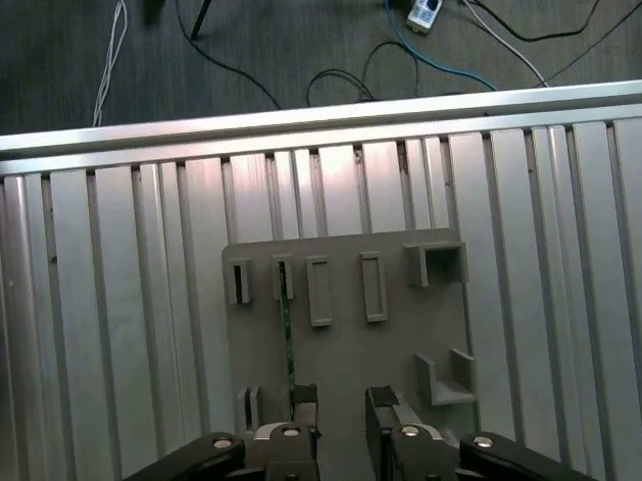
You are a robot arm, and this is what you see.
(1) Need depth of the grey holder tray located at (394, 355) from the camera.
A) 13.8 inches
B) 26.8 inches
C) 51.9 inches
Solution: A
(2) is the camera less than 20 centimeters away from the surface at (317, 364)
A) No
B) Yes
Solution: A
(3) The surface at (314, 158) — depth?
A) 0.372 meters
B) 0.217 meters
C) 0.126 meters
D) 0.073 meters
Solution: A
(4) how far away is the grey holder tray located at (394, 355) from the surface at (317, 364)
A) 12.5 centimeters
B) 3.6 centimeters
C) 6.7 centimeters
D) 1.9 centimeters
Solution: C
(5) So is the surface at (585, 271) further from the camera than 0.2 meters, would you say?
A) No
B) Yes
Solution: B
